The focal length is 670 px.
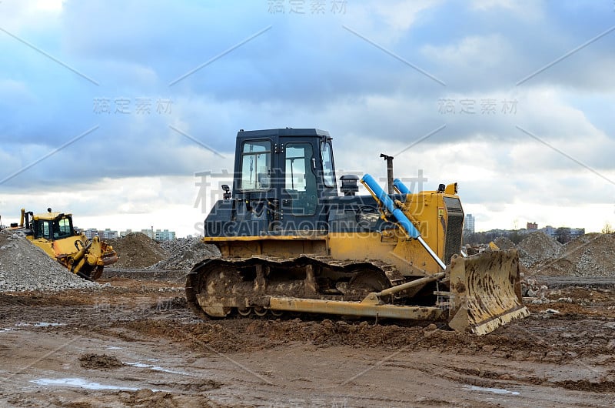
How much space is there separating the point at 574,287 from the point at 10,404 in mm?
19605

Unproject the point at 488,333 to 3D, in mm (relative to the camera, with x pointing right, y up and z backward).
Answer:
(2842, -2034, -10492)

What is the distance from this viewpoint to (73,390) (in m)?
7.65

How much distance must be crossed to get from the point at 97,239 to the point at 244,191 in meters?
15.9

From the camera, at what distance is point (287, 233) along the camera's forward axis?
12.6m

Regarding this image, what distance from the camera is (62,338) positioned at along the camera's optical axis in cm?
1136

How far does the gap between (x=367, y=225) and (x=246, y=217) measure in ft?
7.93

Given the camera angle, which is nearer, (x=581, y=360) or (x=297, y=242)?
(x=581, y=360)

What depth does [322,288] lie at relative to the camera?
1219cm

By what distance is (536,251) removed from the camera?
127ft

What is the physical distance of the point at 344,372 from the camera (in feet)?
27.3

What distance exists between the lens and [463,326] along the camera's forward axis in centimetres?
1008

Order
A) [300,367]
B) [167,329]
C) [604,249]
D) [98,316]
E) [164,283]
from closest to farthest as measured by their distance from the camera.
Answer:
1. [300,367]
2. [167,329]
3. [98,316]
4. [164,283]
5. [604,249]

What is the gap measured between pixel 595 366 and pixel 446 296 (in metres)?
2.57

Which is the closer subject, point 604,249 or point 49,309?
point 49,309

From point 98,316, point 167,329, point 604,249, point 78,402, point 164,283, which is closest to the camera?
point 78,402

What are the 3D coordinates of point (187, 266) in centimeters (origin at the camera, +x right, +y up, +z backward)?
(-625, -328, -3494)

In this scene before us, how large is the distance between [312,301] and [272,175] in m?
2.63

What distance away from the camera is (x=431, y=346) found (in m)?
9.59

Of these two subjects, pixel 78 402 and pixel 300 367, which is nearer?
pixel 78 402

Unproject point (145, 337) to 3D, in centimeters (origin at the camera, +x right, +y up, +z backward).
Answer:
(-279, -230, -1151)

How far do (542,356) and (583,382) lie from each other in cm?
141

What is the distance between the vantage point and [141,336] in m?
11.6
